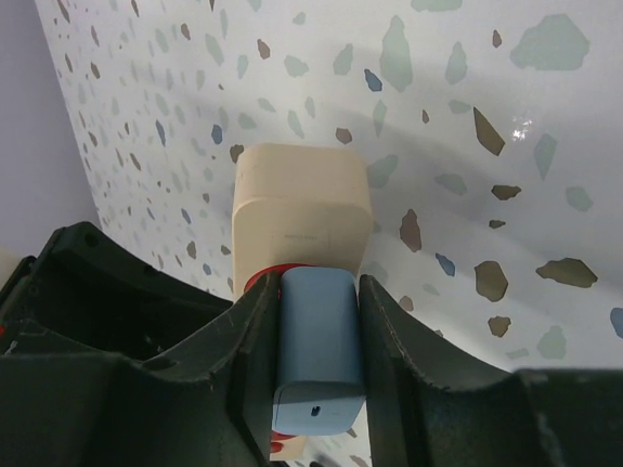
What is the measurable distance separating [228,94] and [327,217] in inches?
6.32

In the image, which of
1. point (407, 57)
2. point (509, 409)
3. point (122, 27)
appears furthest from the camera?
point (122, 27)

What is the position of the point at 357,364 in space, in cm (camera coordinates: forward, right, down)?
(11.8, 1.3, 3.6)

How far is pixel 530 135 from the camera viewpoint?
0.455 feet

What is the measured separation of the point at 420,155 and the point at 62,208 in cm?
59.6

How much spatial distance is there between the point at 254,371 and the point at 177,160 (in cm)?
29.4

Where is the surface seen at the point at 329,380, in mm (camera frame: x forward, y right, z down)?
(114, 5, 39)

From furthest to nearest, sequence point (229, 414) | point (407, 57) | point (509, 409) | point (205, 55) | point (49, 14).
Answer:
1. point (49, 14)
2. point (205, 55)
3. point (407, 57)
4. point (229, 414)
5. point (509, 409)

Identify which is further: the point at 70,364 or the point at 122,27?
the point at 122,27

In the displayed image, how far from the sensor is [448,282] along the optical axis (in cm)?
18.9

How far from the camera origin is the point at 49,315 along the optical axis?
190 millimetres

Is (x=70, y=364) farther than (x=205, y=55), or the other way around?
(x=205, y=55)

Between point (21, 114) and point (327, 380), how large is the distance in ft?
1.90

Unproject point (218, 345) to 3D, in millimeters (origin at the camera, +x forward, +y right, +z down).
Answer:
(86, -19, 22)

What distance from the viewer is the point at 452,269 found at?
0.18m

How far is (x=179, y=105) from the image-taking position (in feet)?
1.02

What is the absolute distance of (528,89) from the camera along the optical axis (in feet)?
0.44

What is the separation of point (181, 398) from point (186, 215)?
34.2 centimetres

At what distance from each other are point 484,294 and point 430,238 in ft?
0.11

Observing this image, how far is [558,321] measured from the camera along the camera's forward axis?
0.16 metres

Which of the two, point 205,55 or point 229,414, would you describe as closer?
point 229,414

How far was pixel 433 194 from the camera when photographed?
0.578ft

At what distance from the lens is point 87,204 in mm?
636
